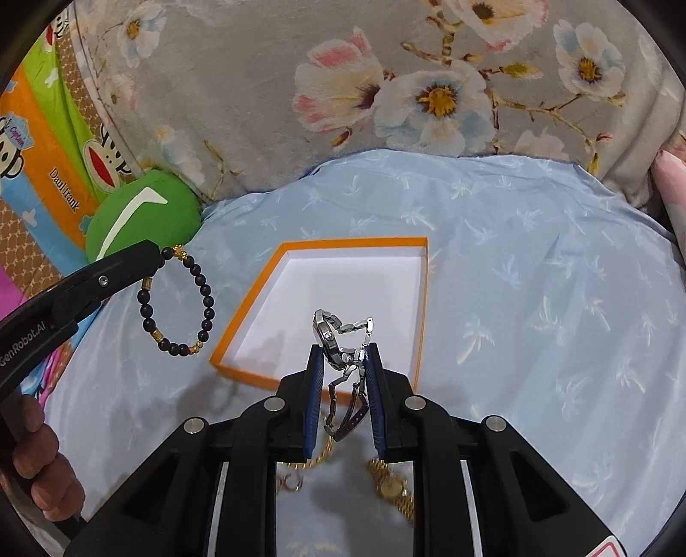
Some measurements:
Question: Depth of the point at 552,429 from the viewer (centimetres)? Just the number.
Answer: 14.7

Question: Depth of the point at 169,384 from the viewer (centimetres)? Just the number.
Answer: 27.1

Question: Depth of the point at 393,260 from the viewer (centimetres)? Just the number.
Answer: 34.0

Question: Depth of the point at 300,271 from the viewer (centimetres)? Just the number.
Answer: 36.8

Question: Depth of the point at 189,369 from the viewer (centimetres)? Just the number.
Answer: 28.4

Question: Depth of the point at 533,345 from the viewer (centimetres)? Just the number.
Answer: 20.4

